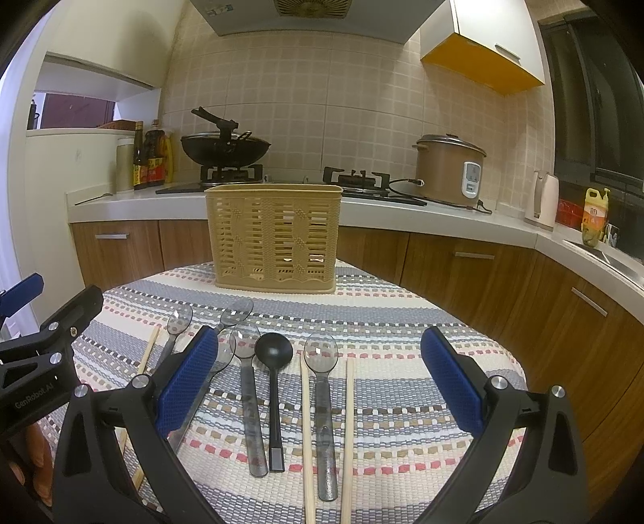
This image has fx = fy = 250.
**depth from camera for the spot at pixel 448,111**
Close to 93.2 centimeters.

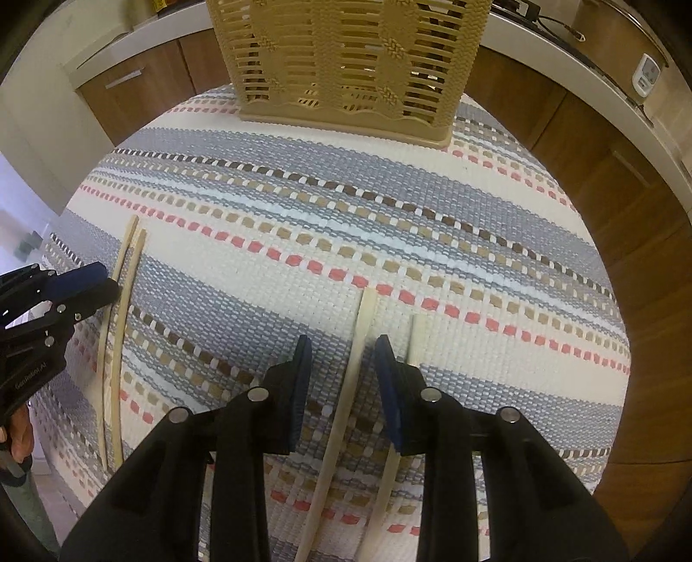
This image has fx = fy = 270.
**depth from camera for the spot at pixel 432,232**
Close to 15.4 centimeters.

